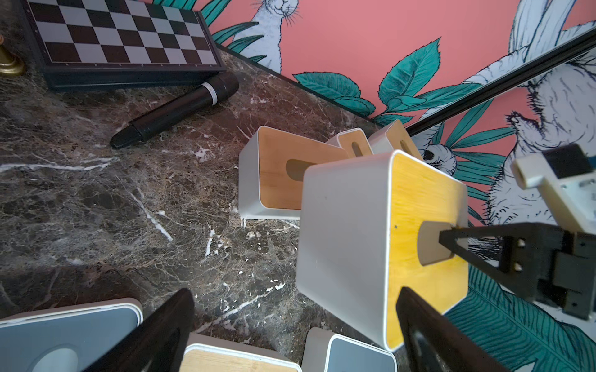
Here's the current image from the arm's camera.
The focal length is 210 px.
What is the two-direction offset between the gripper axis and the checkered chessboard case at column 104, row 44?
left 0.269m; up 0.116m
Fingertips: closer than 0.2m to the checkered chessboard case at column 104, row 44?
no
